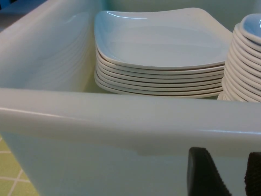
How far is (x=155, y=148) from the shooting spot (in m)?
0.119

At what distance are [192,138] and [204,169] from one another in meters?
0.023

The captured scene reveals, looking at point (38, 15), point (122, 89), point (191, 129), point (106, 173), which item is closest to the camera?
point (191, 129)

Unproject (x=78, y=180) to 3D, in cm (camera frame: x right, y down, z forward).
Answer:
(-4.2, 6.7, 19.9)

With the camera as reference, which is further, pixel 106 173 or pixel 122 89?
pixel 122 89

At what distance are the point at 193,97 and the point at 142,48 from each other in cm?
11.3

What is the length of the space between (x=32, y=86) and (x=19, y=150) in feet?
0.221

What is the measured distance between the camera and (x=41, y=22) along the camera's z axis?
0.265 meters

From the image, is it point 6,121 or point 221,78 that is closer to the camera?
point 6,121

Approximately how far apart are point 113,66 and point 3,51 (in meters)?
0.149

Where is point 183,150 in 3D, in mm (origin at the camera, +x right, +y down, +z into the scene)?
(26, 25, 117)

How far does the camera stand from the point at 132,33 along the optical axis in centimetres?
43.2

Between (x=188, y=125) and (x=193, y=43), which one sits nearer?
(x=188, y=125)

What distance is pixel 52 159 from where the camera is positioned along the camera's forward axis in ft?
0.613

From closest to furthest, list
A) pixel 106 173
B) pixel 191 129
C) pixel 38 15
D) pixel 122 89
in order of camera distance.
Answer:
pixel 191 129
pixel 106 173
pixel 38 15
pixel 122 89

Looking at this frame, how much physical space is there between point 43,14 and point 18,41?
73 millimetres

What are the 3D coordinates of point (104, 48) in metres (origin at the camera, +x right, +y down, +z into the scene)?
(-0.036, -0.067, 0.340)

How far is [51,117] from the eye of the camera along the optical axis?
123 millimetres

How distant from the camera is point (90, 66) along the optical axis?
0.413 metres

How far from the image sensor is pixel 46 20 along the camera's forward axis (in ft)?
0.898

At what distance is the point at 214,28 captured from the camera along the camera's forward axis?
1.436 ft

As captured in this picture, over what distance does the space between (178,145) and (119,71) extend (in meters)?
0.220

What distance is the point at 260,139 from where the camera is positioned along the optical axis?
4.36 inches
